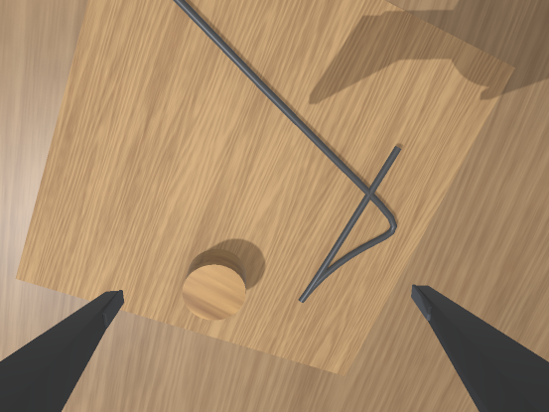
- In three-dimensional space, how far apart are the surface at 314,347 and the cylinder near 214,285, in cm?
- 10.8 cm
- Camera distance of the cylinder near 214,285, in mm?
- 262 mm
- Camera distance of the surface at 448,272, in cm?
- 30.1 cm
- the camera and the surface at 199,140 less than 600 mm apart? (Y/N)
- Y
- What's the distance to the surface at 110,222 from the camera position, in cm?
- 26.9 cm
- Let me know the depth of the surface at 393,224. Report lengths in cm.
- 27.9 cm
